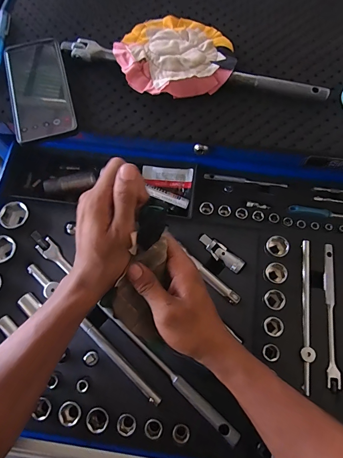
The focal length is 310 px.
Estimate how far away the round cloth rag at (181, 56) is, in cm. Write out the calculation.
Edges: (112, 49), (234, 65)
Actual size: about 17.4 cm
Size in the image = sqrt((234 - 112)^2 + (65 - 49)^2) = 123 px
Distance = focal length * actual size / size in the image = 310 * 17.4 / 123 = 43.9 cm
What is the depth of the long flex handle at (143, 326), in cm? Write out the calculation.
Edges: (32, 232), (240, 440)
Actual size: about 37.6 cm
Size in the image = sqrt((240 - 32)^2 + (440 - 232)^2) = 294 px
Distance = focal length * actual size / size in the image = 310 * 37.6 / 294 = 39.6 cm
